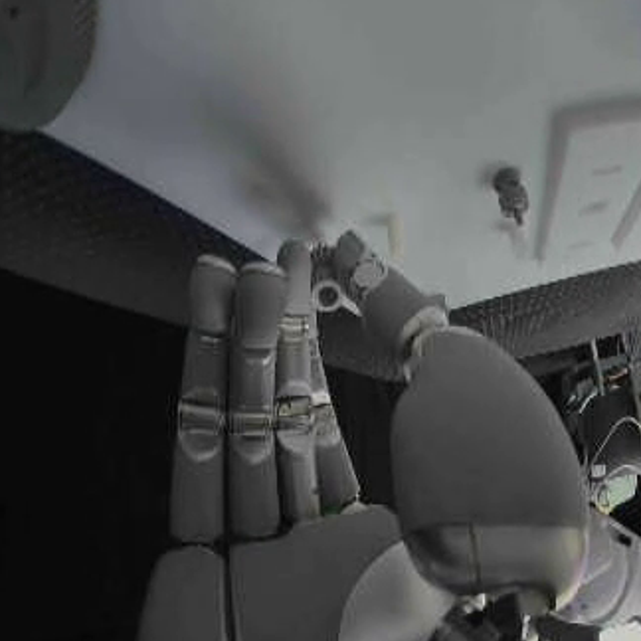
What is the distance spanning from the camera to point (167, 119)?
0.080m

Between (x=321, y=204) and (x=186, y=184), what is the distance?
0.063 m

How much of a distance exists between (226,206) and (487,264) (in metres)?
0.172

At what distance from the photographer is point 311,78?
7.3 cm

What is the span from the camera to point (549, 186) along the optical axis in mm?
94

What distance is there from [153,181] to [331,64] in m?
0.085

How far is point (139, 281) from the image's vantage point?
179 millimetres

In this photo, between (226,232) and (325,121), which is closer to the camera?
(325,121)

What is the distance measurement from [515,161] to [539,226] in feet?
0.191

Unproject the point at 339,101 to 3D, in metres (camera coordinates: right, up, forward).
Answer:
(0.004, 0.060, 0.081)

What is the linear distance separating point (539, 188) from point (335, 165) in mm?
102

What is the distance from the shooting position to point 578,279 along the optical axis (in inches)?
7.14

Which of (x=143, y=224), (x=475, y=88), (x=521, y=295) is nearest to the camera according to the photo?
(x=475, y=88)

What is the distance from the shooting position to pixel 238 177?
0.109 meters

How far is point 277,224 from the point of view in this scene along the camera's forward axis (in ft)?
0.451

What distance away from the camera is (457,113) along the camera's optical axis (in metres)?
0.079

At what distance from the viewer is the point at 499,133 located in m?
0.081

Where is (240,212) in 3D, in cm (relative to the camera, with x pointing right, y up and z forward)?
(-4.0, 4.3, 12.8)

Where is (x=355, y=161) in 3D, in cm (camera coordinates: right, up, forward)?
(1.3, 5.3, 10.3)

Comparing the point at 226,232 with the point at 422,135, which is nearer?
the point at 422,135

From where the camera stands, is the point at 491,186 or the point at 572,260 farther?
the point at 572,260

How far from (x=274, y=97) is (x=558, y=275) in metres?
0.243

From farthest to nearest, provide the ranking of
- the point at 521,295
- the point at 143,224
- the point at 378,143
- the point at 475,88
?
the point at 521,295 > the point at 143,224 > the point at 378,143 > the point at 475,88
